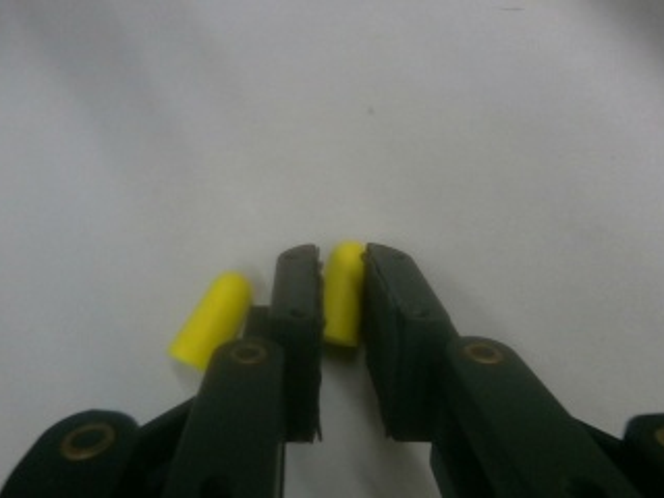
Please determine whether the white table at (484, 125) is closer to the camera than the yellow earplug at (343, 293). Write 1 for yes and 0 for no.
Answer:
0
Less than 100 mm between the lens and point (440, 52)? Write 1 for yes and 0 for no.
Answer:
0
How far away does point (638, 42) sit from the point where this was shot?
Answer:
around 136 mm
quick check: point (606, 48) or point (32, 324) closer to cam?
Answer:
point (32, 324)
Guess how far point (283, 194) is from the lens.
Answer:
around 124 mm
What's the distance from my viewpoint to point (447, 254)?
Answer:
around 118 mm
